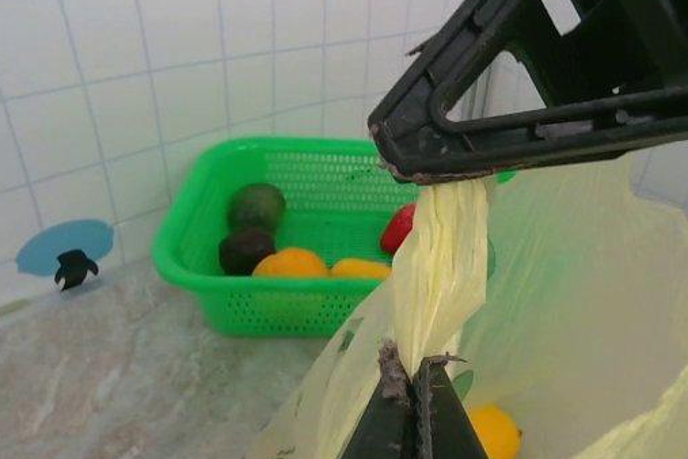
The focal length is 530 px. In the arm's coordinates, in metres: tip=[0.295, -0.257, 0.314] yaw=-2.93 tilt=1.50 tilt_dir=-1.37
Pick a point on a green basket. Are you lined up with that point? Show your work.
Green basket: at (217, 279)
Where the gripper would land if lowered straight down: below the image
Error right in the image ≈ -0.134 m
Error up in the image ≈ 0.266 m
Image right, in the arm's axes = (cos(yaw), sin(yaw)) = (cos(-2.93), sin(-2.93)) = (-0.978, -0.210)
Image up, in the arm's axes = (-sin(yaw), cos(yaw)) = (0.210, -0.978)
Move = error right × image right + error up × image up = -0.134 × (-0.978, -0.210) + 0.266 × (0.210, -0.978) = (0.187, -0.232) m
Target = tip + move = (0.295, -0.257) + (0.187, -0.232) = (0.482, -0.489) m
Distance to move = √(0.187² + (-0.232)²) = 0.298 m
Lined up (within 0.02 m)? 0.298 ≥ 0.02, so no
